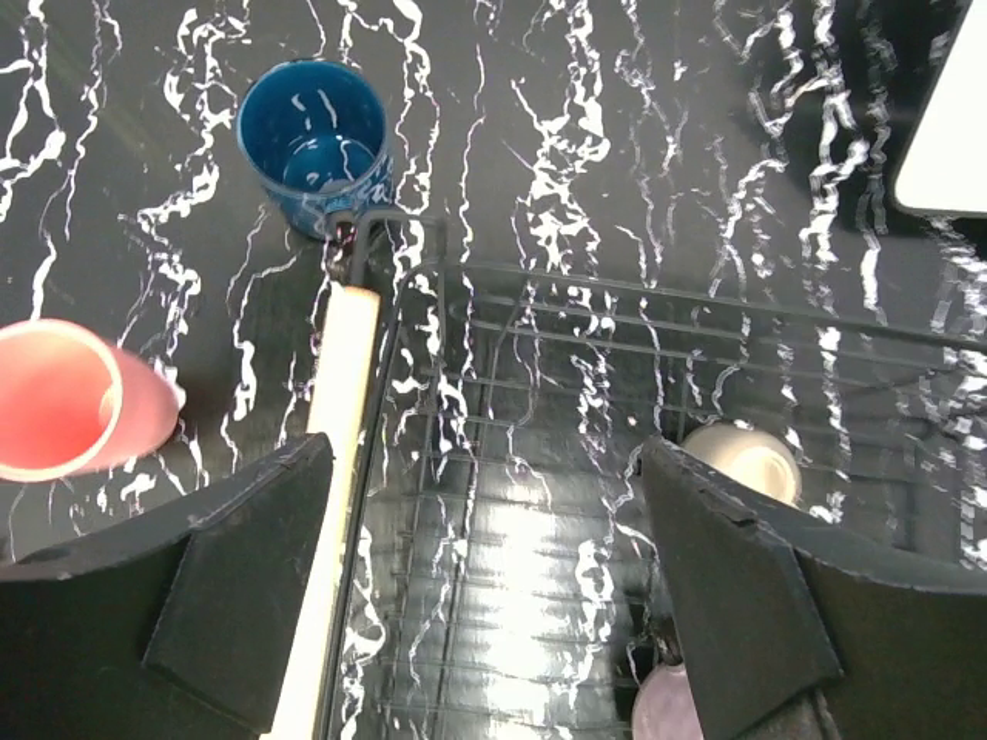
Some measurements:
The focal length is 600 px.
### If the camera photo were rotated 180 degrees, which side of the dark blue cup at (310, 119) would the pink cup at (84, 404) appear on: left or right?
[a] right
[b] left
[a] right

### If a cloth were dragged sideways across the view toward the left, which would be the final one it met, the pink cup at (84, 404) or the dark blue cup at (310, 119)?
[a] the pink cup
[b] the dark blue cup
[a] the pink cup

